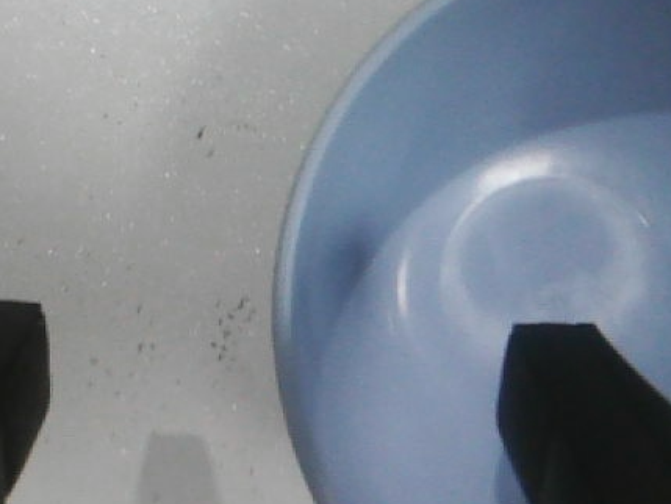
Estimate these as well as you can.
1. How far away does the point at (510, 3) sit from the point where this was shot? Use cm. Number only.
14.7
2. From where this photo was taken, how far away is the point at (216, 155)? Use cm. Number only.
19.3
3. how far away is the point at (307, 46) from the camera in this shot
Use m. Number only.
0.194
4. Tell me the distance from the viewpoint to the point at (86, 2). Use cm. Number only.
19.1
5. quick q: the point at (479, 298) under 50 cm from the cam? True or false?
true
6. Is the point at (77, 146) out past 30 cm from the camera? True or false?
false
